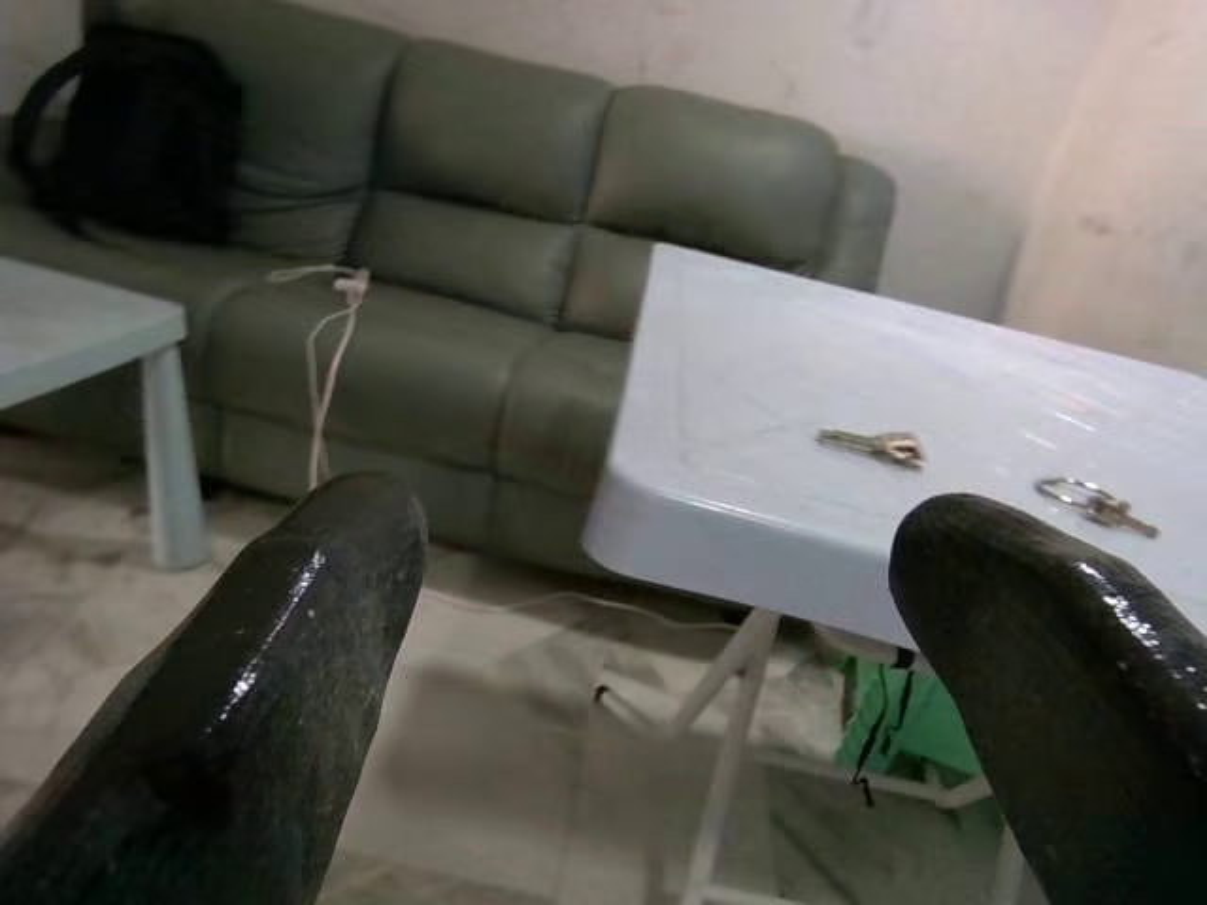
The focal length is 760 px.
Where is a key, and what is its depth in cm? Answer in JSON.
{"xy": [898, 447], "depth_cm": 44.0}
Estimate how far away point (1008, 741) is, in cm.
7.9
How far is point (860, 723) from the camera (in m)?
1.07
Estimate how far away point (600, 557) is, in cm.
33.5
